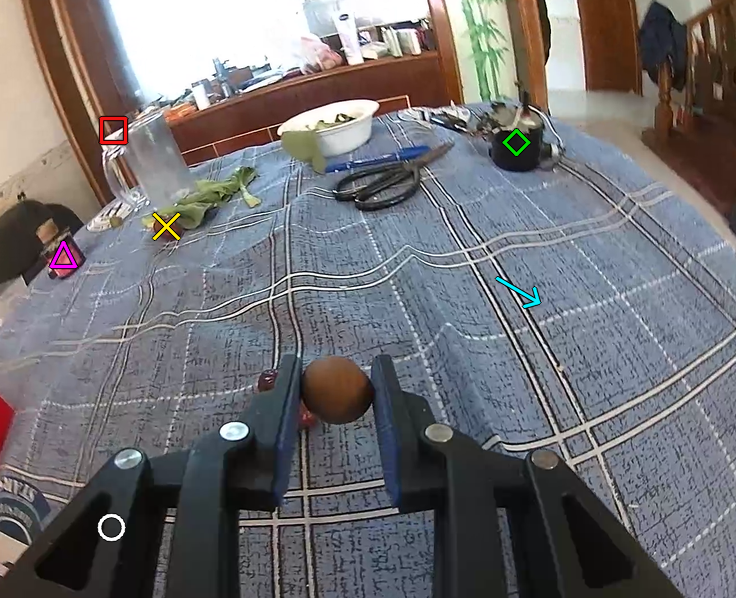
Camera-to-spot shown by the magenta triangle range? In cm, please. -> 37.6
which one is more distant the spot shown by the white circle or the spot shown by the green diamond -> spot shown by the green diamond
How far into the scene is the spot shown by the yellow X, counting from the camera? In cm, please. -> 37.3
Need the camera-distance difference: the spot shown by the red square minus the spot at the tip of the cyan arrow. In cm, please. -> 76.7
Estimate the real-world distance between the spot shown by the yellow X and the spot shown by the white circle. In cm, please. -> 40.9
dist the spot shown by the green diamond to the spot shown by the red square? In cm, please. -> 138.5
